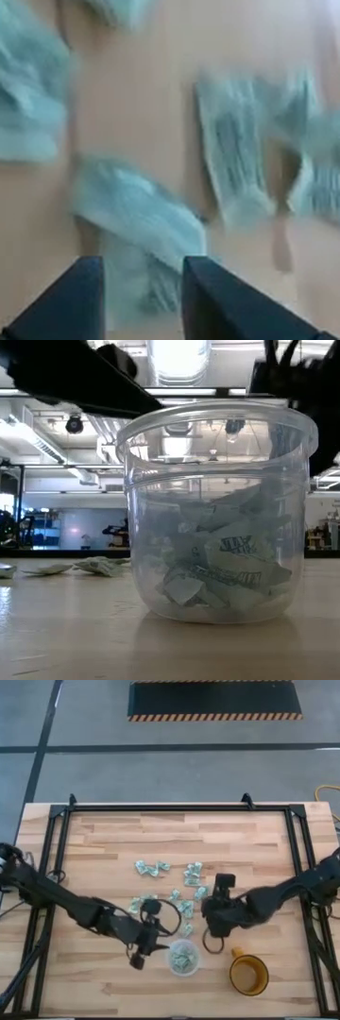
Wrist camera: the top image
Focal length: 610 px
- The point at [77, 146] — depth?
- 0.198 m from the camera.
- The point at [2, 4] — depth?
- 0.191 m from the camera.
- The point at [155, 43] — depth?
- 0.224 m from the camera.
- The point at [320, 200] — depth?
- 0.242 m from the camera.
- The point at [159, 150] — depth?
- 0.215 m from the camera.
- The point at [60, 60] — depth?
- 0.196 m from the camera.
